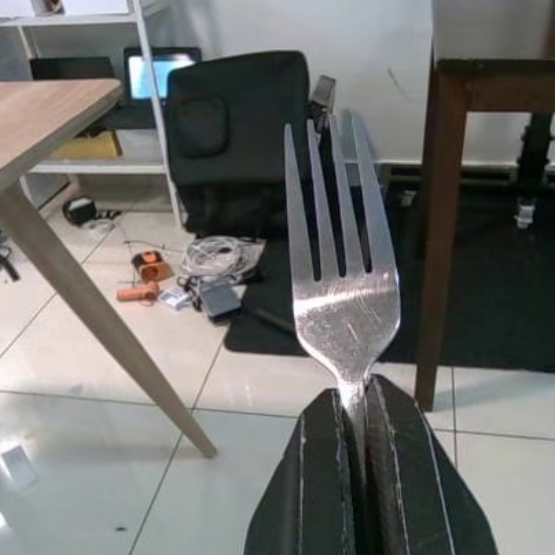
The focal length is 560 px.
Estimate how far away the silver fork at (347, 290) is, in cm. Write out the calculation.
Real size ≈ 2.5 cm
Endpoints: (292, 295), (397, 287)
Apparent size = √((397 - 292)² + (295 - 287)²) = 105 px
Depth = focal length × real size / apparent size = 560 × 2.5 / 105 = 13.3 cm
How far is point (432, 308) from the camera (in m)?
0.937
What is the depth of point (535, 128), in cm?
150.3
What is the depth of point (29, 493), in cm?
102.2
